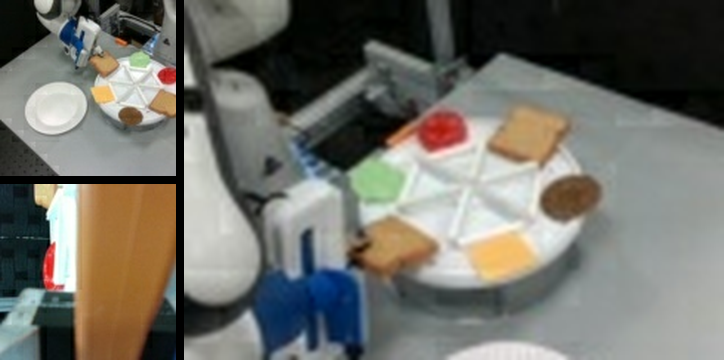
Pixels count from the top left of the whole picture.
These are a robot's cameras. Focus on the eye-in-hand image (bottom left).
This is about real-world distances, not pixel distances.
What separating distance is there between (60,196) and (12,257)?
1.743 ft

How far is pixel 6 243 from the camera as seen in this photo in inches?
25.65

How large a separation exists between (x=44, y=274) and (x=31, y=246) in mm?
395

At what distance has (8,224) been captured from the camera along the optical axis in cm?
62.5

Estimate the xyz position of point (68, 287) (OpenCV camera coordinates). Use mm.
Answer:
(-27, 8, 222)

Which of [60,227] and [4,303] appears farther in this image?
[4,303]

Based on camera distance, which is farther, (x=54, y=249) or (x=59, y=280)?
(x=54, y=249)

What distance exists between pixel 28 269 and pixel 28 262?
0.025 metres

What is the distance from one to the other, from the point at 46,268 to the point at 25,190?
0.371 meters

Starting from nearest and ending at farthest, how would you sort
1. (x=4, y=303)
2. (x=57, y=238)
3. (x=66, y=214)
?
(x=66, y=214), (x=57, y=238), (x=4, y=303)

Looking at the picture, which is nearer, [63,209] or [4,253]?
[63,209]

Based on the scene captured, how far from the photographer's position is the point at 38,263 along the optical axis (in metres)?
0.695

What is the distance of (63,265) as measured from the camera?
0.219m

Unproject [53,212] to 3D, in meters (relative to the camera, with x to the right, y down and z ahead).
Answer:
(-0.045, -0.072, 0.240)

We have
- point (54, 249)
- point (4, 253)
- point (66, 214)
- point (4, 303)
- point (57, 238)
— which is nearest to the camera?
point (66, 214)

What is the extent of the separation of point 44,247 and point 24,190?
0.165 meters

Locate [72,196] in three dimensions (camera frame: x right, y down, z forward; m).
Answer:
(-0.018, -0.066, 0.178)

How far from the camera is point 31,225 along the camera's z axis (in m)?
0.635

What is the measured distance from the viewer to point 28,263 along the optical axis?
2.264 feet

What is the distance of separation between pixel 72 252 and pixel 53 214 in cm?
11.0

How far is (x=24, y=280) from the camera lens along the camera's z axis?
715 millimetres

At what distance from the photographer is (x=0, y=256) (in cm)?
66.7

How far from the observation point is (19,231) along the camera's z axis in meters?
0.640
